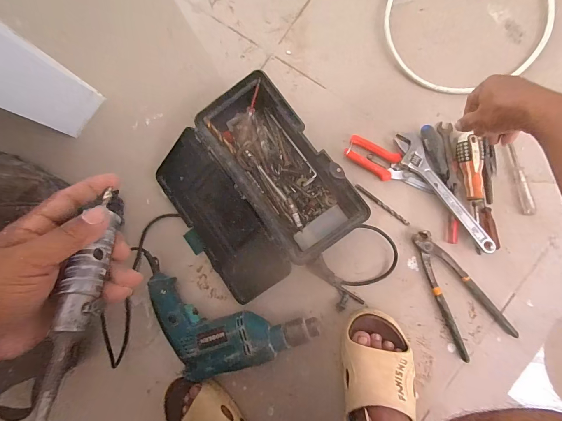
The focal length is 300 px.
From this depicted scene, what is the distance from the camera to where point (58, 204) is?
0.783 feet

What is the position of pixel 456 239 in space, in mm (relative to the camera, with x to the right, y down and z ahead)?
(298, 50, 502)

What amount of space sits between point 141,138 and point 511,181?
69.9 centimetres

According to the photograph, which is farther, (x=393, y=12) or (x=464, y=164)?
(x=393, y=12)

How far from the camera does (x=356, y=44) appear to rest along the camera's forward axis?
566 mm

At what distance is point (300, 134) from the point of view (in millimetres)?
478

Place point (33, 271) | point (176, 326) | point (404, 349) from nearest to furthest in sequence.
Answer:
point (33, 271)
point (404, 349)
point (176, 326)

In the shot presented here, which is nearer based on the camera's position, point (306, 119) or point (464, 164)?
point (464, 164)

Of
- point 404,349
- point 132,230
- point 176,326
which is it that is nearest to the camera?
point 404,349

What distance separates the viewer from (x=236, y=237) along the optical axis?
51.8cm

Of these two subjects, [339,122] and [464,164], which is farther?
[339,122]

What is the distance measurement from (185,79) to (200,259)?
0.371 metres

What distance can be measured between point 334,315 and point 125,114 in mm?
583

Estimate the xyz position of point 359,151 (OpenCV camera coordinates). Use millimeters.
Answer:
(143, -108, 538)

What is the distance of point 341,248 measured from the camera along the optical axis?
0.533 m

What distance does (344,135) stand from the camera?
555 millimetres

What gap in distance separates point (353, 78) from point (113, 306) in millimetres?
606

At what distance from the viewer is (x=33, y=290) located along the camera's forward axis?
0.648ft

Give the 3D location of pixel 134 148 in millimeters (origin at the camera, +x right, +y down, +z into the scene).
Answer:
(-302, -129, 612)

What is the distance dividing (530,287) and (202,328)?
54.9 cm

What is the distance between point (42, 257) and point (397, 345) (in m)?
0.481

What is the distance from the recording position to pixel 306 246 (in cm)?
50.7

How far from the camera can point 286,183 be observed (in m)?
0.534
